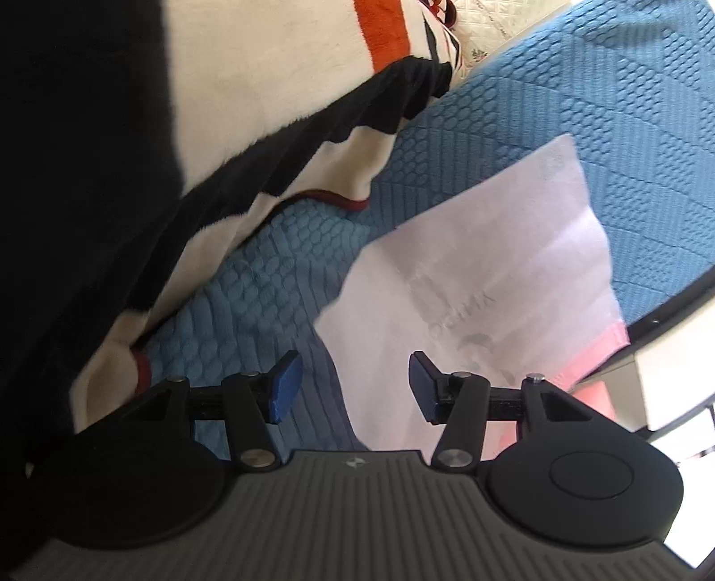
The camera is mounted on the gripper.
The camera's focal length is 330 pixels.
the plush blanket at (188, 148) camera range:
0.062 m.
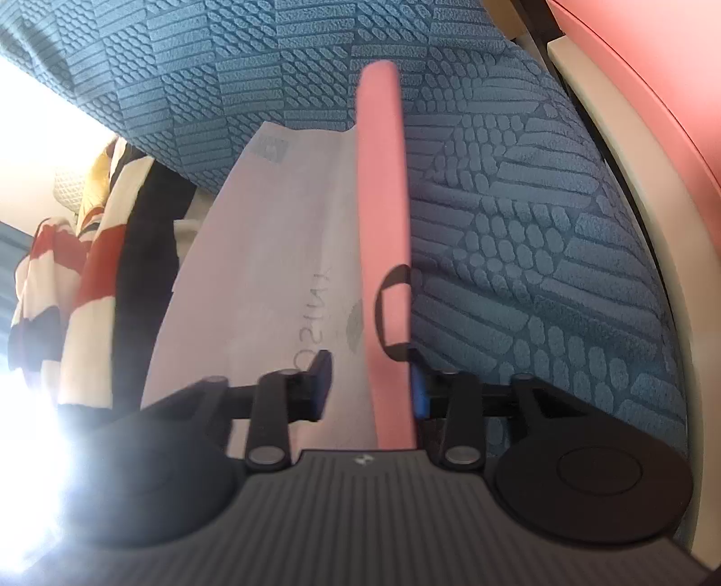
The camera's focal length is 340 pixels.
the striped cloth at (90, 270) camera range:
0.279 m.
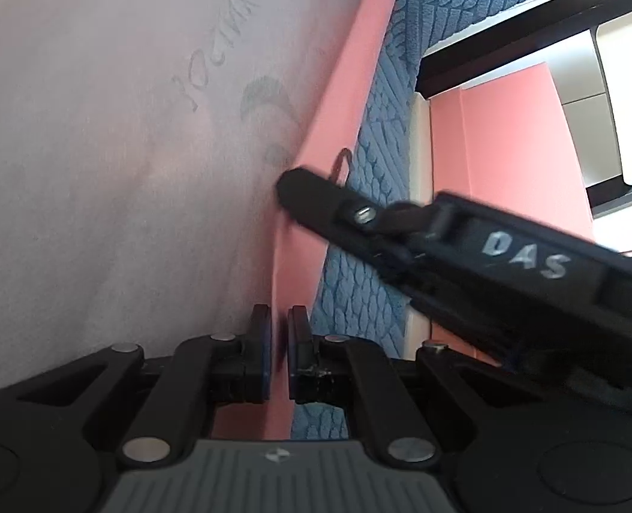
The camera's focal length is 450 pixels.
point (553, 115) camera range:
0.330 m.
